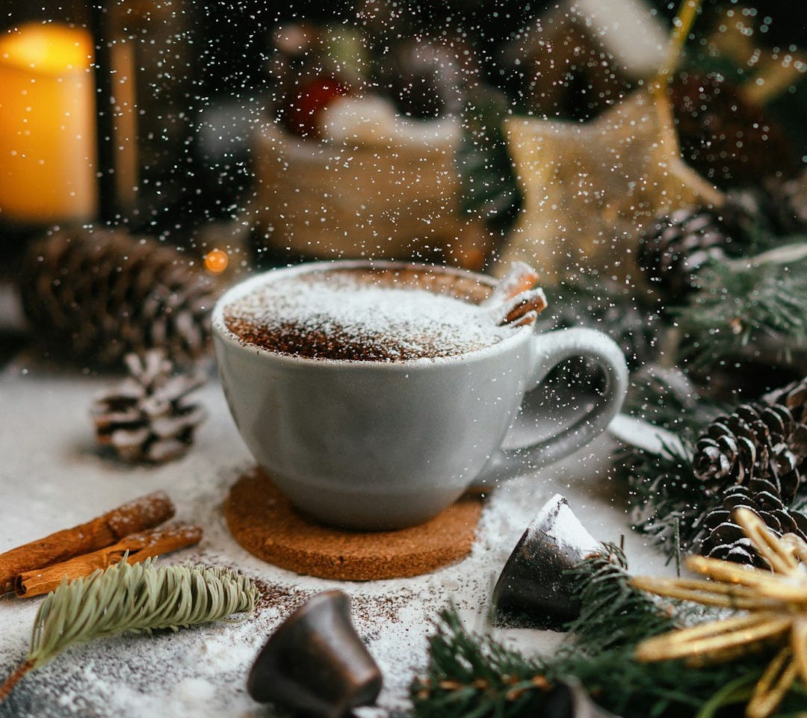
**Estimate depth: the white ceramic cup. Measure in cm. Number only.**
37.1

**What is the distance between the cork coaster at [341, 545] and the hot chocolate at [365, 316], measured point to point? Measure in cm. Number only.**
7.2

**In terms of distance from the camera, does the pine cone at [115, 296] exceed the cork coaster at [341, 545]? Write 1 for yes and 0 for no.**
1

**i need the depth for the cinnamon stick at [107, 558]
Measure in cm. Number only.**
39.2

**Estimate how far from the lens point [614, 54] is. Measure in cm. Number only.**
51.4

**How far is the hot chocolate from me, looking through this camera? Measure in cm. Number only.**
39.4

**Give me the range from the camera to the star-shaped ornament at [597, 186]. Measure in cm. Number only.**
48.8

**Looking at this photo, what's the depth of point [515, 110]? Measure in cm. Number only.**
50.6

